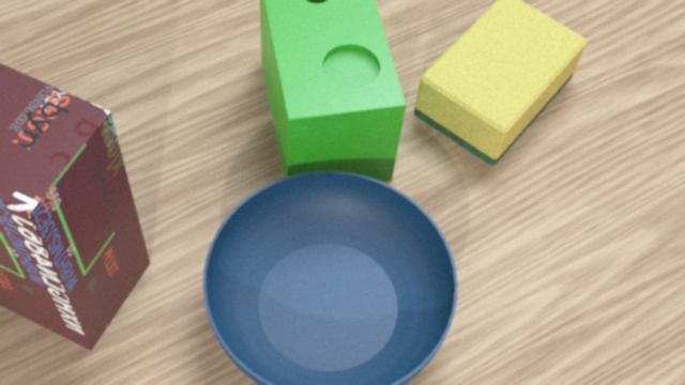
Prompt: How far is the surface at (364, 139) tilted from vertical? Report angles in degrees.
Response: 0

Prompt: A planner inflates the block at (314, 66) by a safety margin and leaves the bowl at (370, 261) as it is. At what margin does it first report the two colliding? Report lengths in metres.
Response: 0.009

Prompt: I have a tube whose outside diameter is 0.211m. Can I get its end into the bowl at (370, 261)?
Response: No

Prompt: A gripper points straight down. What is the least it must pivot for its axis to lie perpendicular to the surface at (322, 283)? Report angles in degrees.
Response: 0

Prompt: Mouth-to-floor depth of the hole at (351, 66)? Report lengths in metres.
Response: 0.005

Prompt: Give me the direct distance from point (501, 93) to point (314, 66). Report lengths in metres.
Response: 0.115

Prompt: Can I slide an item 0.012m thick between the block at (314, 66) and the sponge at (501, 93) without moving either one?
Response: Yes

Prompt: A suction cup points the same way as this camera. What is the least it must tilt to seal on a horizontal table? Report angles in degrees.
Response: 32

